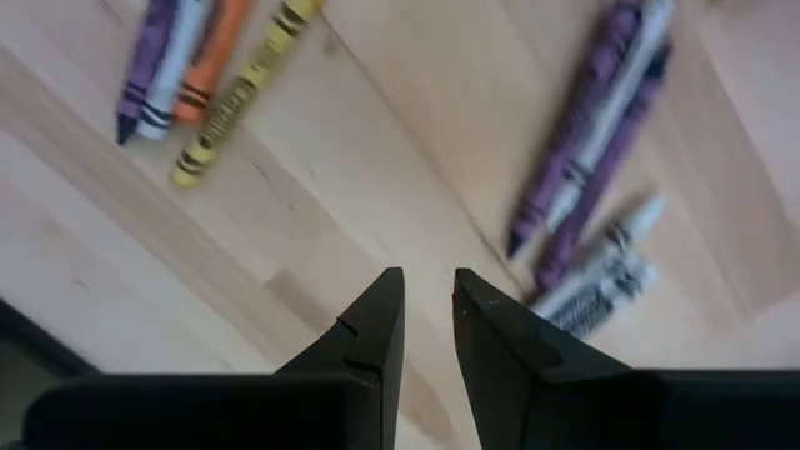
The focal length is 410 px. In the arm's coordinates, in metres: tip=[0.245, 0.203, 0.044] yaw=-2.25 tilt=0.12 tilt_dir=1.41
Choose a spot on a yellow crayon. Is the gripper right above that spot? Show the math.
Yellow crayon: pixel (198, 154)
Spot straight below the gripper: (439, 217)
Offset right in the picture ≈ -0.086 m
Offset up in the picture ≈ 0.025 m
Picture right, in the arm's axes = (cos(yaw), sin(yaw)) = (cos(-2.25), sin(-2.25)) = (-0.628, -0.778)
Picture up, in the arm's axes = (-sin(yaw), cos(yaw)) = (0.778, -0.628)
Move = offset right × picture right + offset up × picture up = -0.086 × (-0.628, -0.778) + 0.025 × (0.778, -0.628) = (0.073, 0.051) m
Goal = tip + move = (0.245, 0.203) + (0.073, 0.051) = (0.318, 0.254) m
Distance to move = √(0.073² + 0.051²) = 0.089 m
Lined up (within 0.02 m)? 0.089 ≥ 0.02, so no
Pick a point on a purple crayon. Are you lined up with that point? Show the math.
Purple crayon: pixel (156, 25)
Spot straight below the gripper: (439, 217)
Offset right in the picture ≈ -0.091 m
Offset up in the picture ≈ 0.067 m
Picture right, in the arm's axes = (cos(yaw), sin(yaw)) = (cos(-2.25), sin(-2.25)) = (-0.628, -0.778)
Picture up, in the arm's axes = (-sin(yaw), cos(yaw)) = (0.778, -0.628)
Move = offset right × picture right + offset up × picture up = -0.091 × (-0.628, -0.778) + 0.067 × (0.778, -0.628) = (0.109, 0.029) m
Goal = tip + move = (0.245, 0.203) + (0.109, 0.029) = (0.354, 0.232) m
Distance to move = √(0.109² + 0.029²) = 0.113 m
Lined up (within 0.02 m)? 0.113 ≥ 0.02, so no
